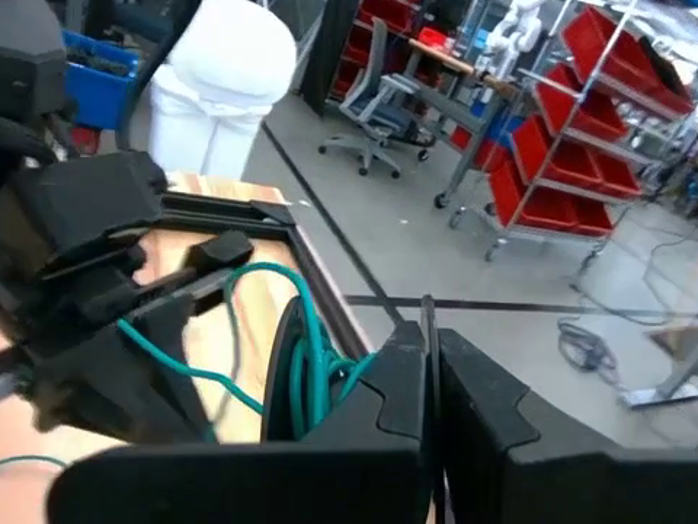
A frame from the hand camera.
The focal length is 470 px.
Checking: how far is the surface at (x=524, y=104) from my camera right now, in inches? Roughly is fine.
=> 121 in
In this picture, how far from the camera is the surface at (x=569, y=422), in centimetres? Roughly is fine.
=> 6 cm
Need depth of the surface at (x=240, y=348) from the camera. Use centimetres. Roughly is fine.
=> 49 cm
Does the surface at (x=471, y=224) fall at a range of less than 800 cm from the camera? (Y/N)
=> Y
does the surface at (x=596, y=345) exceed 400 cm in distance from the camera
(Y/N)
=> N
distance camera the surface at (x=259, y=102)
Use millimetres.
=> 1839 mm
